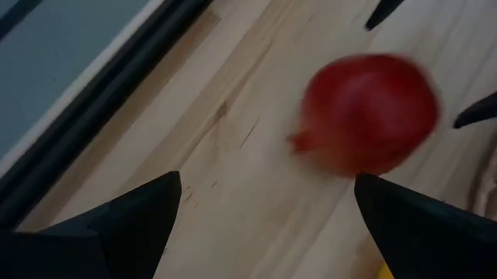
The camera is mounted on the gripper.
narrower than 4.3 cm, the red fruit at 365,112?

No.

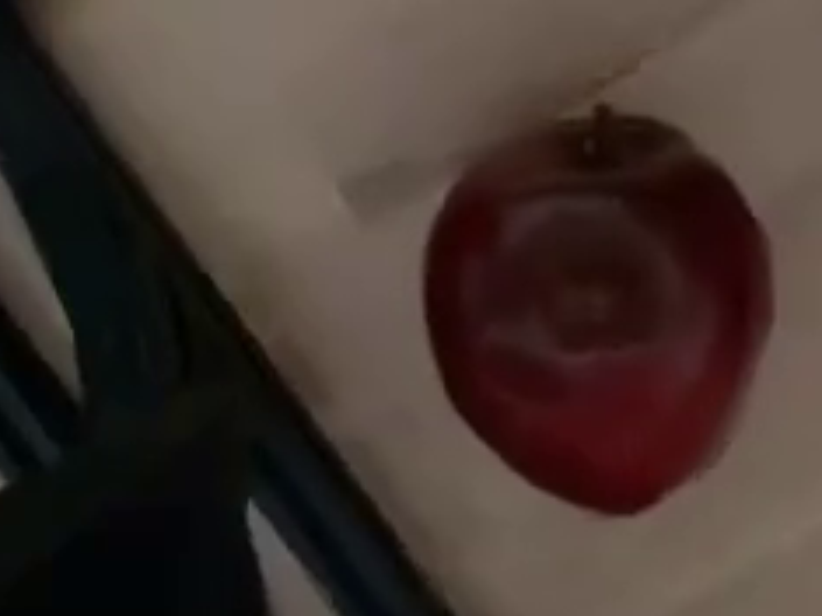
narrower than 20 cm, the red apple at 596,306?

Yes.

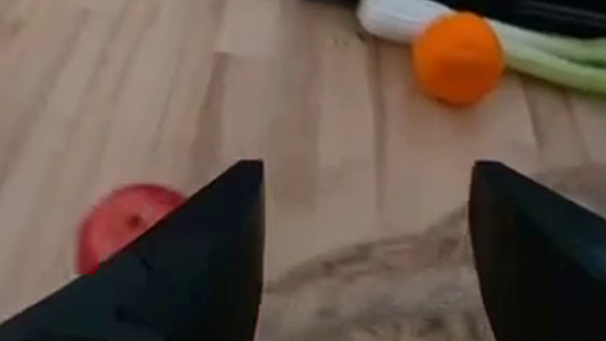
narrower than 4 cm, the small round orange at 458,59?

No.

